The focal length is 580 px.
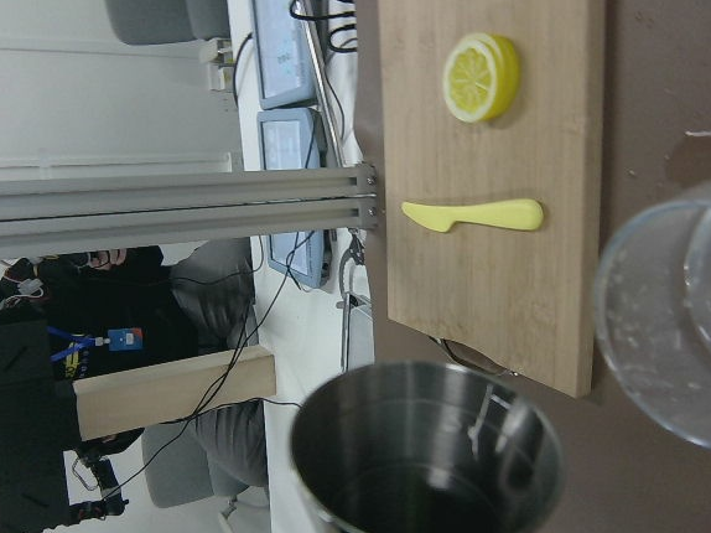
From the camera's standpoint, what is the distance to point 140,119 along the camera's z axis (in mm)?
2294

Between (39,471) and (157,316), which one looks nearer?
(39,471)

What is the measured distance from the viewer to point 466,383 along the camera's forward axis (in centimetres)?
21.0

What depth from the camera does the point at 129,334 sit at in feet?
4.901

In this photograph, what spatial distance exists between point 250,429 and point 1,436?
566mm

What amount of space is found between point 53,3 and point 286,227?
2.055 metres

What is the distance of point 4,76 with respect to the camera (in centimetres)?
204.5

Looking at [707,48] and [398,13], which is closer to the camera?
[707,48]

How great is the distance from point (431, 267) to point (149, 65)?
6.963 feet

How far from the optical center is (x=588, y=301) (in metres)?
0.397

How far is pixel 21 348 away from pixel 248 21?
0.731 meters

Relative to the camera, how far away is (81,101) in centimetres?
218.0

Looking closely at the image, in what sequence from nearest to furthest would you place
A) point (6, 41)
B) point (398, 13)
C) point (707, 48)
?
point (707, 48) < point (398, 13) < point (6, 41)

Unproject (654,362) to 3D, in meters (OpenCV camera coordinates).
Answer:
(0.092, 0.029, 0.176)

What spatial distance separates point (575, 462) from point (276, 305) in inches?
33.14

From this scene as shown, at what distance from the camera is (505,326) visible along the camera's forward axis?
0.462m

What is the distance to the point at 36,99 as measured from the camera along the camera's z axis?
6.904 ft

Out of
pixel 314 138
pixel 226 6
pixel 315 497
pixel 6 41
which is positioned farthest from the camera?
pixel 6 41

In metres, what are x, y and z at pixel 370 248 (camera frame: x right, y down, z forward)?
(0.017, -0.020, 0.643)

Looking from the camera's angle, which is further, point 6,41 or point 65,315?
point 6,41

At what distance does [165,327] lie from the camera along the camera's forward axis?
1511 millimetres

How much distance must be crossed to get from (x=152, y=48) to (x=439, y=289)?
2.158 meters

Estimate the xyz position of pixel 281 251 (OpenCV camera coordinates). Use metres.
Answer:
(-0.136, -0.029, 1.063)
